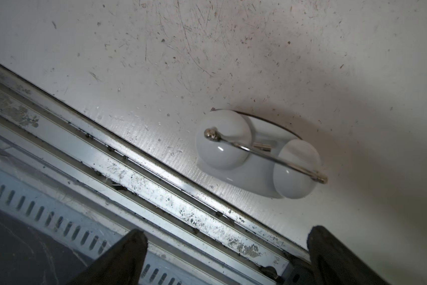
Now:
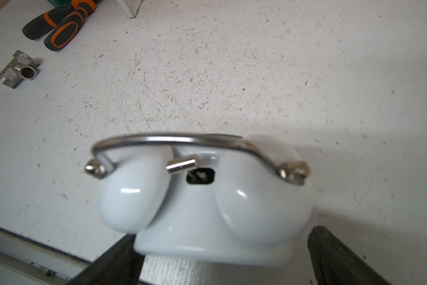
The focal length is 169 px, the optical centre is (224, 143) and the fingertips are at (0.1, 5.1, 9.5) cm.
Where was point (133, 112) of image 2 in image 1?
[169, 7]
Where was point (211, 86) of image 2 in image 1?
[260, 20]
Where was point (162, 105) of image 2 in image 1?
[204, 17]
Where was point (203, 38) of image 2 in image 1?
out of view
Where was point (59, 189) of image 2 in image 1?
[87, 66]
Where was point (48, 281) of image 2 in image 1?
[90, 142]
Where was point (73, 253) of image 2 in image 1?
[110, 129]
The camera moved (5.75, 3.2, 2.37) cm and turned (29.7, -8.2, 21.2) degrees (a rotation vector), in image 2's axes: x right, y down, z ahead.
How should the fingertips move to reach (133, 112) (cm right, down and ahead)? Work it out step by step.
Same point in image 1: (169, 7)
Lens distortion: small
Without the rotation = (169, 7) rotated by (-29.7, 8.2, -21.2) degrees = (181, 134)
Disparity in x = 181 - 133 = 48 px
Pixels from centre = 181 - 224 = -43 px
Depth = (focal length × move right - pixels from centre × move ahead) / disparity = (169 × 5.75 - (-43) × 2.37) / 48 = (971.75 - (-101.91)) / 48 = 1073.66 / 48 = 22.4 cm
Right of the camera ≈ -12.2 cm
Down from the camera ≈ -3.8 cm
From the fingertips = (right, down, depth) - fingertips = (-12.2, -3.8, 22.4) - (0.1, 5.1, 9.5) = (-12.3, -8.9, 12.9) cm
Between the fingers? no
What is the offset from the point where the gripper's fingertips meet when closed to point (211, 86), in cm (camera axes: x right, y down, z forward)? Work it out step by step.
Same point in image 1: (260, 20)
Lens distortion: small, but non-square pixels can throw off triangulation
Depth ≈ 20.8 cm
Right of the camera ≈ -1.6 cm
Down from the camera ≈ -6.6 cm
From the fingertips = (right, down, depth) - fingertips = (-1.6, -6.6, 20.8) - (0.1, 5.1, 9.5) = (-1.7, -11.7, 11.3) cm
Between the fingers? no
